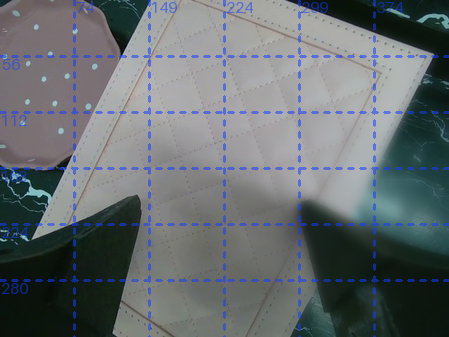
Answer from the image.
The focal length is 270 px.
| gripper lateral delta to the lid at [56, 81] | 187 mm to the left |
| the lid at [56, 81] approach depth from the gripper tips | 187 mm |
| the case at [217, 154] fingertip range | 31 mm |
